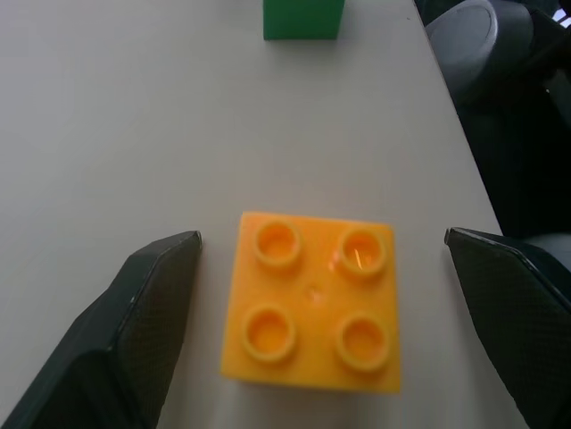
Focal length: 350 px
width (the yellow-orange cube):
3.4 centimeters.
the yellow-orange cube distance from viewpoint:
7.1 centimeters.
